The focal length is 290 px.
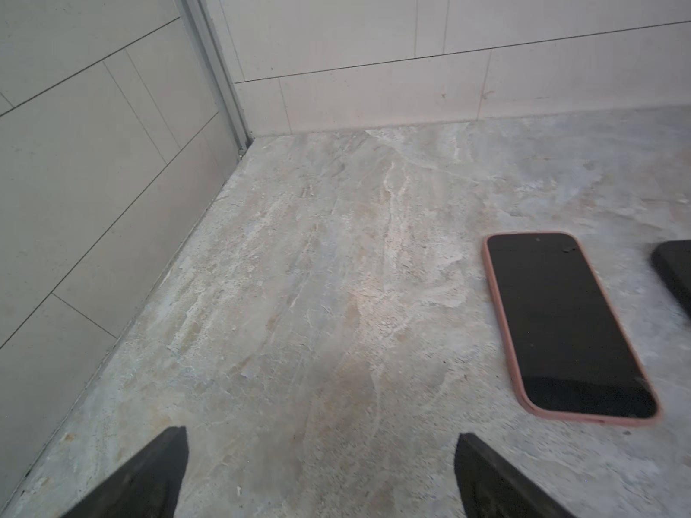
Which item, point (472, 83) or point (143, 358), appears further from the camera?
point (472, 83)

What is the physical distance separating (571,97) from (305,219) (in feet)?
1.321

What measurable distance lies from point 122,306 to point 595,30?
652 mm

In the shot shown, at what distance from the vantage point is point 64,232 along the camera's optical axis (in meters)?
0.274

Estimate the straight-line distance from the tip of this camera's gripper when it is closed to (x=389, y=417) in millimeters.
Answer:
124

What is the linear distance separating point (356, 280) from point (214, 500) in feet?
0.625

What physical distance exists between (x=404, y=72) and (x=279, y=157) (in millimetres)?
218

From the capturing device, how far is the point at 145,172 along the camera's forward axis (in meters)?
0.365

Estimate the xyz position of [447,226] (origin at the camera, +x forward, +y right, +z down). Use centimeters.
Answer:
(31.2, 10.3, -3.0)

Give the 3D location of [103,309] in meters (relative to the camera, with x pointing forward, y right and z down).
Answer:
(0.310, -0.280, 0.054)

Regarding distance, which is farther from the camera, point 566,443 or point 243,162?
point 243,162

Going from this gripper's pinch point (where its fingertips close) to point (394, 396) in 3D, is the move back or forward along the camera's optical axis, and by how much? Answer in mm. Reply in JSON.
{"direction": "forward", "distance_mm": 118}

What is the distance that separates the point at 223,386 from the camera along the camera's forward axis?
225 millimetres

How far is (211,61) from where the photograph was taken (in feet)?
1.476

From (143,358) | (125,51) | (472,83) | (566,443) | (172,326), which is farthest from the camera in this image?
(472,83)

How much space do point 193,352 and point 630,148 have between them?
0.503m

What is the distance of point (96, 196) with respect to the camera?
304mm

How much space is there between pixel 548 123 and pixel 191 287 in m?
0.483

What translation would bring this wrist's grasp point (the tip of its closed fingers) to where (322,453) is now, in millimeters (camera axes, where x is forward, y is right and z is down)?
(98, -8, 67)

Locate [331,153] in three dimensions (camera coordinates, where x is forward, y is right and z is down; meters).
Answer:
(0.440, -0.025, -0.146)

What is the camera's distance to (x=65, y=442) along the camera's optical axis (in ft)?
0.680

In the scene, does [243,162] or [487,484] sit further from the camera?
[243,162]

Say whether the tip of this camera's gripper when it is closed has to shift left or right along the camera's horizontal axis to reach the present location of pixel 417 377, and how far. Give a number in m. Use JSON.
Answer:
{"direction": "right", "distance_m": 0.061}

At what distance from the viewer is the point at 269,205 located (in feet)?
1.237

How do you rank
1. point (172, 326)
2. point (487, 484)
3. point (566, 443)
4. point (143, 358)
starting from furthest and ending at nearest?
point (172, 326)
point (143, 358)
point (566, 443)
point (487, 484)

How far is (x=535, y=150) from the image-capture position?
0.376 metres

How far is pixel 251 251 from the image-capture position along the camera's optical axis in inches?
12.79
